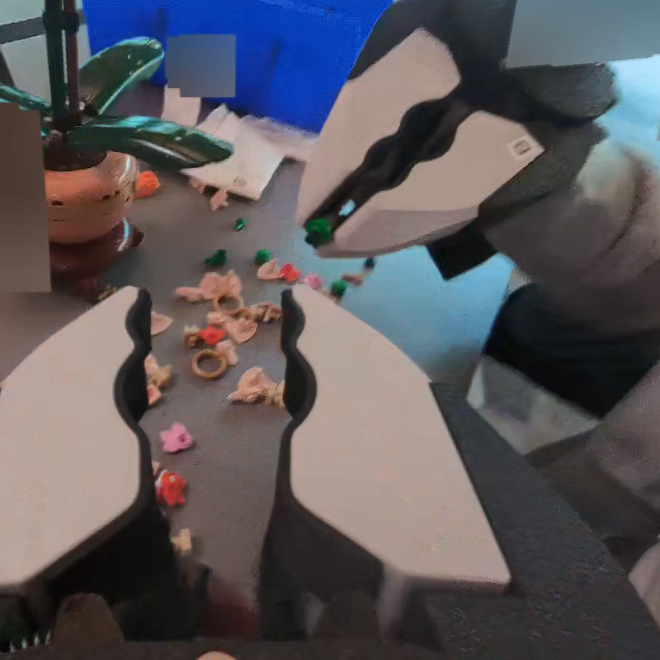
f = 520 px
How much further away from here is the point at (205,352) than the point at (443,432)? 18.8 cm
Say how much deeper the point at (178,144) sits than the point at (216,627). 3.6 cm
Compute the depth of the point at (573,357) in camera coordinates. 39.3 cm
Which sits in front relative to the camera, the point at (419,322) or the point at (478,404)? the point at (419,322)
